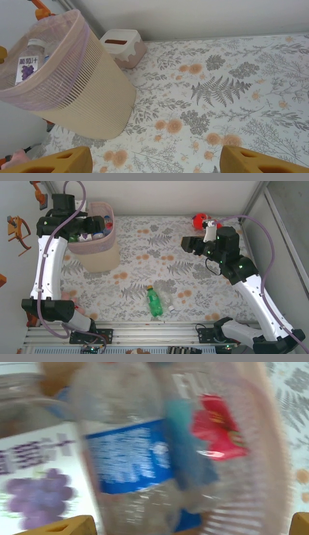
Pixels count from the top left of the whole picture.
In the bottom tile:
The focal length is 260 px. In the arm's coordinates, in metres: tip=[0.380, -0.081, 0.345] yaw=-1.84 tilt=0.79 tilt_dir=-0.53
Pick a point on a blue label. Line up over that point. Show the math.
Blue label: pixel (128, 459)
Spot straight below the gripper: (161, 522)
Error right in the picture ≈ -0.024 m
Error up in the picture ≈ 0.038 m
Picture right, in the arm's axes = (cos(yaw), sin(yaw)) = (cos(-1.84), sin(-1.84)) = (-0.266, -0.964)
Picture up, in the arm's axes = (-sin(yaw), cos(yaw)) = (0.964, -0.266)
Move = error right × picture right + error up × picture up = -0.024 × (-0.266, -0.964) + 0.038 × (0.964, -0.266) = (0.043, 0.013) m
Goal = tip + move = (0.380, -0.081) + (0.043, 0.013) = (0.423, -0.068) m
Distance to move = √(0.043² + 0.013²) = 0.045 m
Lined up before moving (within 0.02 m)? 0.045 ≥ 0.02, so no
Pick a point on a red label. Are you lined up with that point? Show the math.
Red label: pixel (207, 426)
Spot straight below the gripper: (161, 522)
Error right in the picture ≈ 0.028 m
Error up in the picture ≈ 0.063 m
Picture right, in the arm's axes = (cos(yaw), sin(yaw)) = (cos(-1.84), sin(-1.84)) = (-0.266, -0.964)
Picture up, in the arm's axes = (-sin(yaw), cos(yaw)) = (0.964, -0.266)
Move = error right × picture right + error up × picture up = 0.028 × (-0.266, -0.964) + 0.063 × (0.964, -0.266) = (0.053, -0.044) m
Goal = tip + move = (0.380, -0.081) + (0.053, -0.044) = (0.433, -0.125) m
Distance to move = √(0.053² + (-0.044)²) = 0.069 m
Lined up (within 0.02 m)? 0.069 ≥ 0.02, so no
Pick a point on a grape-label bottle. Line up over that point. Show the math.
Grape-label bottle: pixel (28, 486)
Spot straight below the gripper: (161, 522)
Error right in the picture ≈ -0.076 m
Error up in the picture ≈ 0.020 m
Picture right, in the arm's axes = (cos(yaw), sin(yaw)) = (cos(-1.84), sin(-1.84)) = (-0.266, -0.964)
Picture up, in the arm's axes = (-sin(yaw), cos(yaw)) = (0.964, -0.266)
Move = error right × picture right + error up × picture up = -0.076 × (-0.266, -0.964) + 0.020 × (0.964, -0.266) = (0.039, 0.068) m
Goal = tip + move = (0.380, -0.081) + (0.039, 0.068) = (0.419, -0.013) m
Distance to move = √(0.039² + 0.068²) = 0.078 m
Lined up before moving (within 0.02 m)? 0.078 ≥ 0.02, so no
